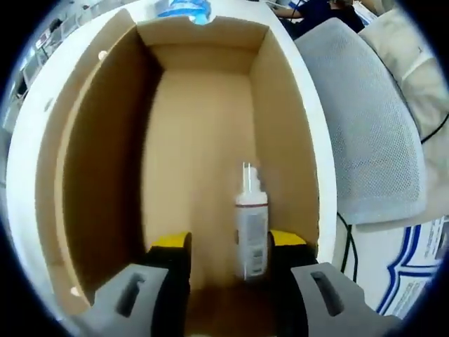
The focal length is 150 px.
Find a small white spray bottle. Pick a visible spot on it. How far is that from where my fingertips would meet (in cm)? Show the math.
Where the fingertips would meet: at (227, 224), depth: about 12.4 cm
Small white spray bottle: at (251, 231), depth: about 11.9 cm
Forward = object depth - fingertip depth = 11.9 - 12.4 = -0.5 cm
Right of the fingertips: about 2.1 cm
Down from the fingertips: about 0.5 cm
Total distance = sqrt(forward^2 + right^2 + down^2) = sqrt((-0.5)^2 + 2.1^2 + 0.5^2) = 2.2 cm
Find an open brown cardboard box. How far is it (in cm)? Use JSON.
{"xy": [105, 140], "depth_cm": 9.1}
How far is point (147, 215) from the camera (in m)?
0.129
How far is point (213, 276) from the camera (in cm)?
12.8
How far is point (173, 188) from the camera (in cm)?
14.0
